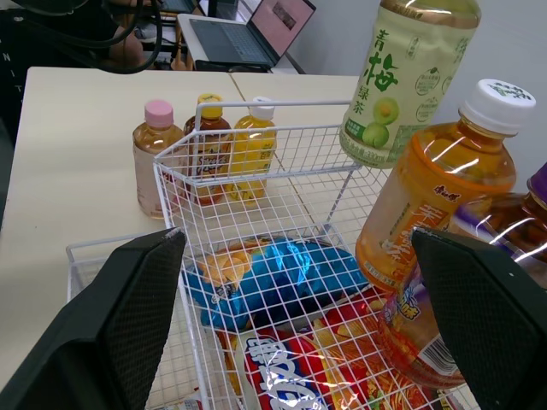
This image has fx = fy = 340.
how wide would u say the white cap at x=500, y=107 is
3.3 centimetres.

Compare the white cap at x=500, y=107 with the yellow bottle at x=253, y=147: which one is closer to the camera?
The white cap.

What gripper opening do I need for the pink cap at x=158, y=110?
3.0 centimetres.

